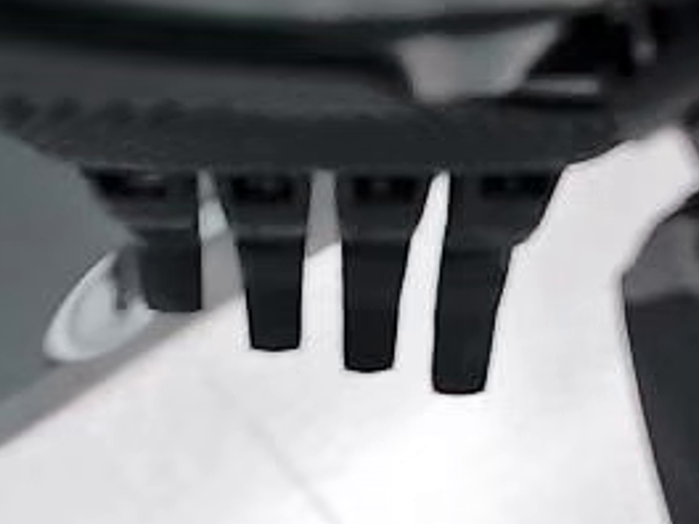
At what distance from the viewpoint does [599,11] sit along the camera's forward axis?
0.062 m

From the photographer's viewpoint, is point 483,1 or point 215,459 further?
point 215,459

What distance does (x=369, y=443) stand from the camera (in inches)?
24.59

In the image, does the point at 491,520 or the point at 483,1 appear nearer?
the point at 483,1

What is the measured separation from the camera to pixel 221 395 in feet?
2.033

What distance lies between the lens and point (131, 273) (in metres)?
0.561

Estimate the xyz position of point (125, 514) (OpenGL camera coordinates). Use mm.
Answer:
(-159, -177, -546)

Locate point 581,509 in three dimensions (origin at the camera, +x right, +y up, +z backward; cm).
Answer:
(18.6, -19.7, -63.2)

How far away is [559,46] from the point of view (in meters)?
0.071

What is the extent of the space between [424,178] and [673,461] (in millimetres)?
49

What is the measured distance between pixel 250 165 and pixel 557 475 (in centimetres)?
61.3

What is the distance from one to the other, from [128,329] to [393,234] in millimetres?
521

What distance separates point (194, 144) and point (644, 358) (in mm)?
61

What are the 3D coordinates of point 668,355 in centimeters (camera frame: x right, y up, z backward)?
(3.8, -1.1, -9.8)

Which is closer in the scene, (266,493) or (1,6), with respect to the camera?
(1,6)

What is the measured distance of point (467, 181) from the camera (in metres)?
0.106

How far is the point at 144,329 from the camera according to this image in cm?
63.6

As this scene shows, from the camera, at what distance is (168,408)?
1.976ft

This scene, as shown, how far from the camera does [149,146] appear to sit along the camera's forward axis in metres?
0.081

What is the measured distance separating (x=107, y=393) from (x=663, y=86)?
1.897 feet
